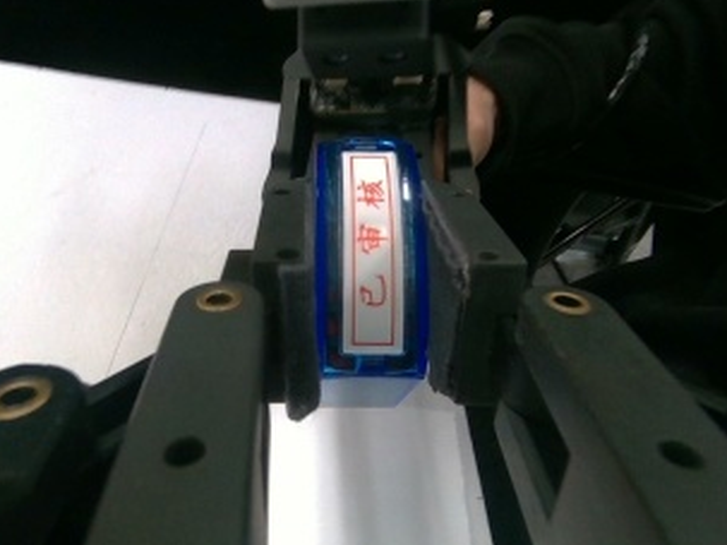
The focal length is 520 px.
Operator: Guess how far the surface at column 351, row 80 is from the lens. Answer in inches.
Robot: 8.1 inches.
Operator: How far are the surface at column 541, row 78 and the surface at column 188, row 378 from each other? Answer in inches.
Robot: 12.3 inches.
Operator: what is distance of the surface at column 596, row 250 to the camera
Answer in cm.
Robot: 98.6 centimeters.
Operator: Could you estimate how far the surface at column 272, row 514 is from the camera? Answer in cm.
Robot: 23.7 centimeters.
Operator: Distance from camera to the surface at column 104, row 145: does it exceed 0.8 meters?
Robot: No.
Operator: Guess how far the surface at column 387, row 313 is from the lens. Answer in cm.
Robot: 10.0 centimeters.
